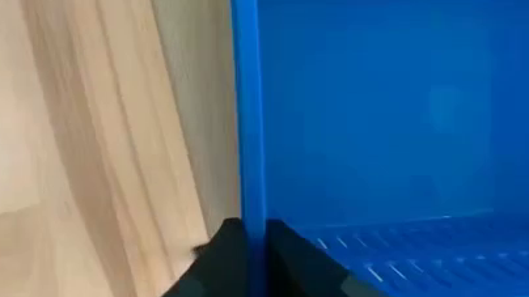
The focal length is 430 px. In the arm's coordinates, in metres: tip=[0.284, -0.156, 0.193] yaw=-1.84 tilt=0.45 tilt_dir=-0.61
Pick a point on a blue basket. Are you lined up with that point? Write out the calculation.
Blue basket: pixel (437, 37)
Where the gripper would land: (188, 206)
Gap right in the image ≈ 0.107 m
Gap up in the image ≈ 0.083 m
Image right, in the arm's axes = (cos(yaw), sin(yaw)) = (cos(-1.84), sin(-1.84)) = (-0.266, -0.964)
Image up, in the arm's axes = (-sin(yaw), cos(yaw)) = (0.964, -0.266)
Move = gap right × image right + gap up × image up = 0.107 × (-0.266, -0.964) + 0.083 × (0.964, -0.266) = (0.052, -0.125) m
New position = tip + move = (0.284, -0.156) + (0.052, -0.125) = (0.336, -0.281) m
Distance to move = √(0.052² + (-0.125)²) = 0.135 m
Lined up (within 0.02 m)? 0.135 ≥ 0.02, so no
